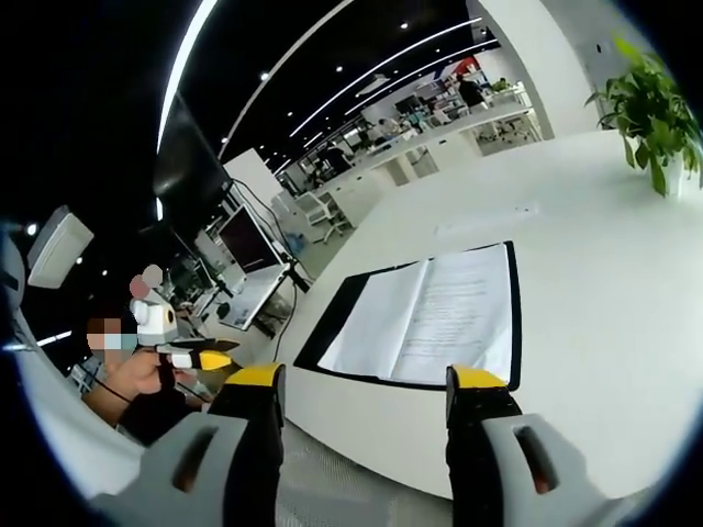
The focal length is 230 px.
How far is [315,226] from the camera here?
368.5 centimetres

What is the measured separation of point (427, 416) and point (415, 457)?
0.062 metres

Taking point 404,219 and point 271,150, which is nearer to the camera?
point 404,219

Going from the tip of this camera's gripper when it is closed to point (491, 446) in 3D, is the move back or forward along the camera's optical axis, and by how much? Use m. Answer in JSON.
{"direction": "back", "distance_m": 0.081}

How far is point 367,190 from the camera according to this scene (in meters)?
2.746

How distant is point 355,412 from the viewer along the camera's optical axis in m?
0.329

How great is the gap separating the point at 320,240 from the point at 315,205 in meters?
0.667

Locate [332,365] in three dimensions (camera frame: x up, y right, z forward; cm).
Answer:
(-20.0, -6.0, 44.9)

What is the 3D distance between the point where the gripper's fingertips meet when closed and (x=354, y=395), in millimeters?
283

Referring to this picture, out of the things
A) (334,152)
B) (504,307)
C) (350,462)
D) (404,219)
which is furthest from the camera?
(334,152)

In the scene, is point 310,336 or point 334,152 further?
point 334,152

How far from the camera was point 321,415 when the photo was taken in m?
0.355

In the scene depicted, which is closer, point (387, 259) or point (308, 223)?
point (387, 259)

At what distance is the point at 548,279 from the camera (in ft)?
0.969

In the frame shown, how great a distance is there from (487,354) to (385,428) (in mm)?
180

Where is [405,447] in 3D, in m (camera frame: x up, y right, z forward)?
(-0.239, 0.060, 0.238)

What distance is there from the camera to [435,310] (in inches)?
15.60

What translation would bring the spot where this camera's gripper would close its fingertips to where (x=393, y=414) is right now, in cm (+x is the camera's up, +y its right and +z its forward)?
(-15.3, 4.4, 16.6)

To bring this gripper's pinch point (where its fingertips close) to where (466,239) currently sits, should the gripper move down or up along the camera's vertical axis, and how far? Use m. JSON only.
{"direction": "up", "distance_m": 0.132}

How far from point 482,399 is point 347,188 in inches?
119.20

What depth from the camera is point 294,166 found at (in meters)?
4.891

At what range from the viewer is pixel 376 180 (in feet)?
8.840

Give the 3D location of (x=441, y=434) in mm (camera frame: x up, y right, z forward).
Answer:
(-212, 102, 229)

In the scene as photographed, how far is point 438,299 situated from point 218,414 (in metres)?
0.404

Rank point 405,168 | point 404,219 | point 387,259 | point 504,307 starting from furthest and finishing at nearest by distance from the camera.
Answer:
1. point 405,168
2. point 404,219
3. point 387,259
4. point 504,307

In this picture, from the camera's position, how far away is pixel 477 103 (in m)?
3.132

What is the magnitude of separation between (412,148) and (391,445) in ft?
8.608
